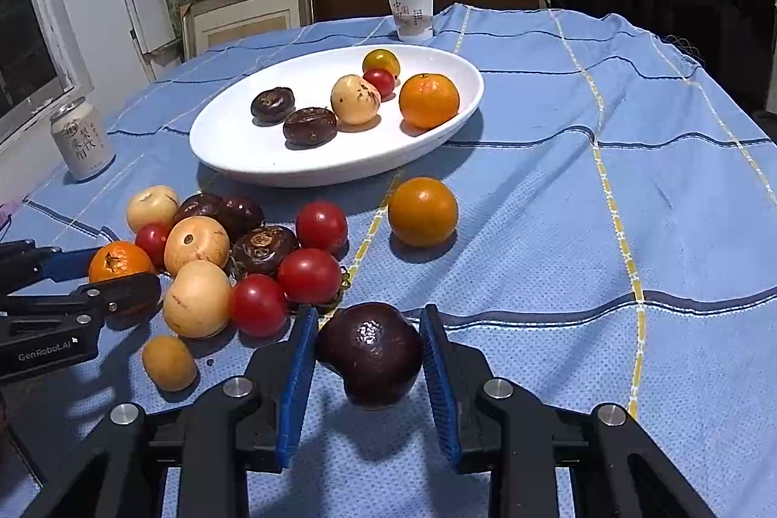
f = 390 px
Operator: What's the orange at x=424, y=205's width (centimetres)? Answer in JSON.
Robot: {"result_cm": 3.7}
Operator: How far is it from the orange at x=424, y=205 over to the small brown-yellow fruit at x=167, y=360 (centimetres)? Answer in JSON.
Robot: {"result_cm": 14.6}
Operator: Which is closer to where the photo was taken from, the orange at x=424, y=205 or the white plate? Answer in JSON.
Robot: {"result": "orange"}
